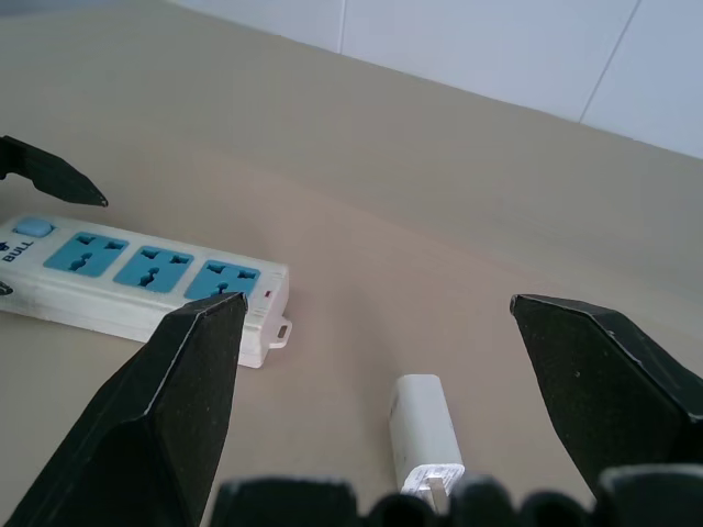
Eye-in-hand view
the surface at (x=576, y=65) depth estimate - 540 millimeters
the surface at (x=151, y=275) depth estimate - 246 millimeters
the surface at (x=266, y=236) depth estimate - 329 millimeters
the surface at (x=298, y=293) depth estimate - 293 millimeters
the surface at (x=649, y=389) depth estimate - 61 millimeters
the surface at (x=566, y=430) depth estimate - 81 millimeters
